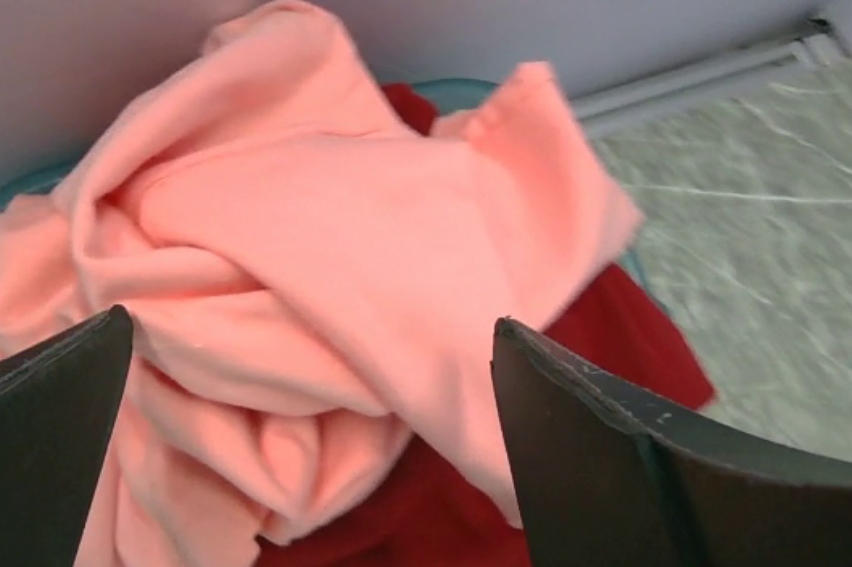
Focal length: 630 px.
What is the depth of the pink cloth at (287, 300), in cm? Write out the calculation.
Physical size ≈ 16.0 cm
Endpoints: (177, 73), (377, 483)
Apparent size = √((377 − 177)² + (483 − 73)²) = 456 px
Depth = focal length × physical size ÷ apparent size = 630 × 16.0 ÷ 456 = 22.1 cm
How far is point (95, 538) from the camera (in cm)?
21.2
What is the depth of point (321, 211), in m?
0.216
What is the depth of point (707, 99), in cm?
49.5
